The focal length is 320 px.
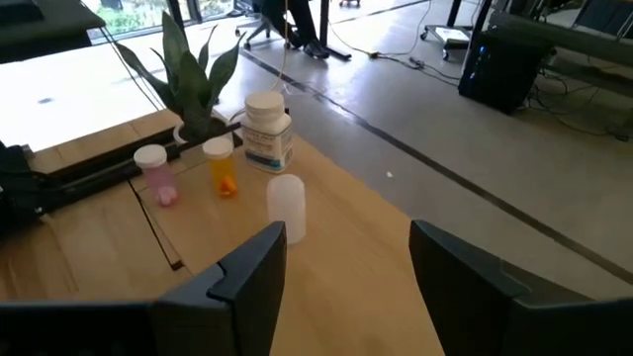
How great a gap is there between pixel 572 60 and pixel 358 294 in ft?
10.460

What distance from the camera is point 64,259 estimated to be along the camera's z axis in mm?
439

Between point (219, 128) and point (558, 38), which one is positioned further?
point (558, 38)

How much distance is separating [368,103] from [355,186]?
217.5cm

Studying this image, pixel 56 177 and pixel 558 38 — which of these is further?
pixel 558 38

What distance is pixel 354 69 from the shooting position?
2.857 metres

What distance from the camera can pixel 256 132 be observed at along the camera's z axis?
33.7 cm

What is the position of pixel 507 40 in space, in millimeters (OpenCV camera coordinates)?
(1309, -974, 2248)

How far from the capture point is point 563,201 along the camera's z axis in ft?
5.722

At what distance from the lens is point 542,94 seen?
8.586 feet

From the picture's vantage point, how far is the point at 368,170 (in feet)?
6.158

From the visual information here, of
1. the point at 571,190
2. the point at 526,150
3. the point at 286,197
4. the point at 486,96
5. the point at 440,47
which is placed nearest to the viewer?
the point at 286,197

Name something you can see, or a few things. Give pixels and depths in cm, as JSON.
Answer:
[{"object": "orange bottle", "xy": [222, 169], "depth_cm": 31.5}, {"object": "pink vial", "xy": [154, 173], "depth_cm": 29.5}, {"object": "all-white bottle", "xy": [287, 206], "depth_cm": 26.8}, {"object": "white labelled bottle", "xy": [267, 133], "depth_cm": 33.3}]

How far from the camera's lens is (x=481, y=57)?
2.408 m

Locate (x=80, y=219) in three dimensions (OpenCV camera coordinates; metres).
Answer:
(-0.377, 0.065, 0.492)

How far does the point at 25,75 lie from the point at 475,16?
169.45 inches

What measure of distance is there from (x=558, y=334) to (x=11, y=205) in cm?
64.5

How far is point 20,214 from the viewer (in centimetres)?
46.3
